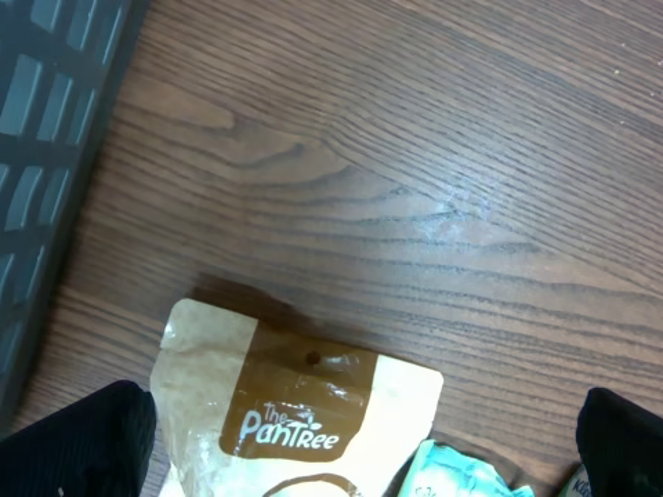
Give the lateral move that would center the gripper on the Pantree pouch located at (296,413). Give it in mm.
left: 32 millimeters
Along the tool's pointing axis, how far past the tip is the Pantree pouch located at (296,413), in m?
0.097 meters
